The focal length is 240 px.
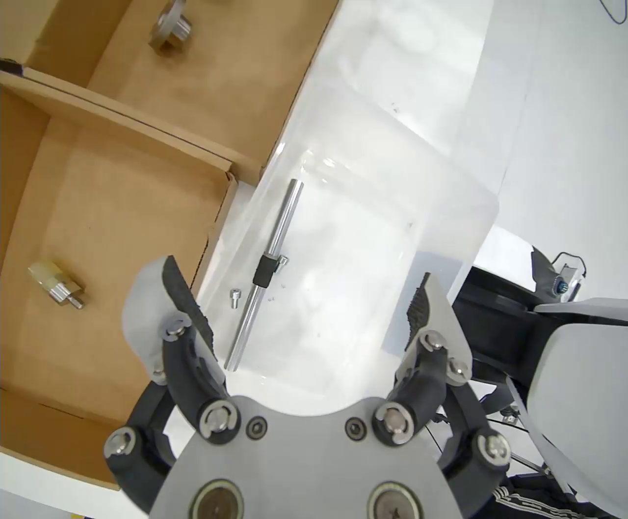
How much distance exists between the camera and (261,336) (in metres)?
0.279

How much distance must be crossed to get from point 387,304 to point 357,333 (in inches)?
2.10

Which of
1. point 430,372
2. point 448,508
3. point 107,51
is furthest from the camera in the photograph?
point 107,51

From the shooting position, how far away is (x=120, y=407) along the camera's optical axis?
0.249 metres

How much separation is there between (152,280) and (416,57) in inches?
15.33

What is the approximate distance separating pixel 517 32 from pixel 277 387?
1.795 m

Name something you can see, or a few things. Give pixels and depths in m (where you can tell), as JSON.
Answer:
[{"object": "metal rod", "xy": [274, 240], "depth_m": 0.266}, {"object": "small loose screw", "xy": [234, 296], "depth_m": 0.266}, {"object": "clear tray", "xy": [441, 221]}]

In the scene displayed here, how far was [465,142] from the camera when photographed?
97.9 centimetres

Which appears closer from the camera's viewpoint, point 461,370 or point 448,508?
point 448,508

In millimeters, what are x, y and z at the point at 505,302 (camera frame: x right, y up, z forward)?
(571, -108, 644)

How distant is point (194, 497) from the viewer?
47 mm

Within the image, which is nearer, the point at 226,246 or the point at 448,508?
the point at 448,508

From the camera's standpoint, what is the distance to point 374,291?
298 millimetres

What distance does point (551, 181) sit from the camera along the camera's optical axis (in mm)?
1091

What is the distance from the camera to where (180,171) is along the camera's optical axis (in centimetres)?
24.2

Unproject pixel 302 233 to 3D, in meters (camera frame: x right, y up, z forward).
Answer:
(-0.004, 0.037, 0.278)

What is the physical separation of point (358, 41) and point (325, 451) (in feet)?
1.266

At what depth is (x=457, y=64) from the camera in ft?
0.959
